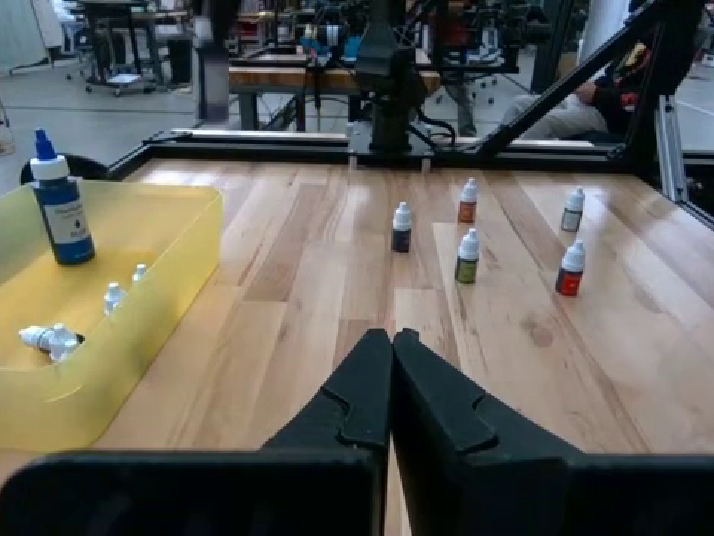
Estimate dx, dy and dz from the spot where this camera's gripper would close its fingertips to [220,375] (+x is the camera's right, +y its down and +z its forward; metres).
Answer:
(-0.099, 0.051, 0.207)

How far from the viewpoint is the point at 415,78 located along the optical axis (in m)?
0.680

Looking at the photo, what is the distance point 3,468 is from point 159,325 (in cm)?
12.0

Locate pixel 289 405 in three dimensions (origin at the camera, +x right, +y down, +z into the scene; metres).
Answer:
(-0.042, 0.084, 0.293)

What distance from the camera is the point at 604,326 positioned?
0.377 meters

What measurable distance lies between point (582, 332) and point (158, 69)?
5.064 m

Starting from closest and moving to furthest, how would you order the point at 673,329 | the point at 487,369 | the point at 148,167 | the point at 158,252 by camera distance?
the point at 487,369 → the point at 673,329 → the point at 158,252 → the point at 148,167

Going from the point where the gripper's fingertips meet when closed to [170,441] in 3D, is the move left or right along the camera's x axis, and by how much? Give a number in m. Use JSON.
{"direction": "left", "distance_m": 0.114}

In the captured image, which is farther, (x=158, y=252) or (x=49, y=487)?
(x=158, y=252)

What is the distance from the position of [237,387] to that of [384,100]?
0.509 m

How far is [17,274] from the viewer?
429 millimetres

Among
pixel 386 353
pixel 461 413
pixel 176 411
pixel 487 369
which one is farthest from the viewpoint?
pixel 487 369

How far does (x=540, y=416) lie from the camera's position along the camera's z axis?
0.291m

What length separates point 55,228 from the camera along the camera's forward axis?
424 mm

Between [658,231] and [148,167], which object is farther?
[148,167]

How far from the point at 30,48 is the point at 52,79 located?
65.8 centimetres

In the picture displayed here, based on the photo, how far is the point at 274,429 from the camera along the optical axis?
276 millimetres

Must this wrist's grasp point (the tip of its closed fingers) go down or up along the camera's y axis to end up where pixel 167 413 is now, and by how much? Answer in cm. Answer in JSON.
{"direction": "down", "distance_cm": 6.7}

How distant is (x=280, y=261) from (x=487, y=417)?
16.08 inches

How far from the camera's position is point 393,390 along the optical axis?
83mm

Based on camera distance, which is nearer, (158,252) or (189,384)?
(189,384)

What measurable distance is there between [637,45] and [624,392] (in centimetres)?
65.6

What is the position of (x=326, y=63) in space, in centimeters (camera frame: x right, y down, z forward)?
(-9.8, -65.0, 153.4)

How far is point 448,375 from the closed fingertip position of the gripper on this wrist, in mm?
29

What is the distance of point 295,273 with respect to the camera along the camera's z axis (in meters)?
0.445

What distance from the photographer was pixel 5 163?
122.59 inches

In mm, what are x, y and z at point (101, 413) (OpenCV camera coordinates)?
(-147, 84, 273)
